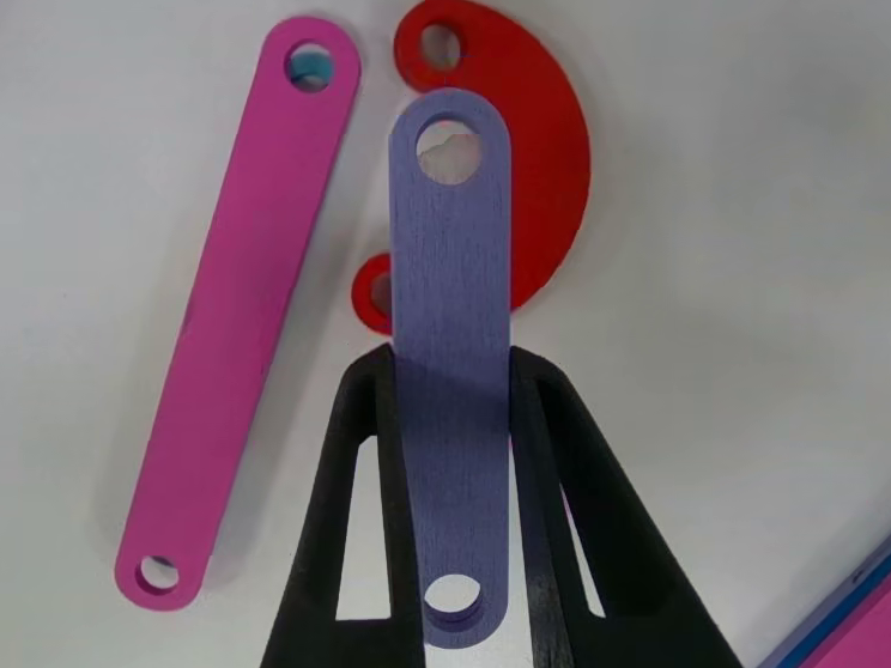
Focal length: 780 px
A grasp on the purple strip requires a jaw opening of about 18 millimeters.
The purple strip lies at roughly 117 millimeters from the camera.
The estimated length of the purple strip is 89 millimeters.
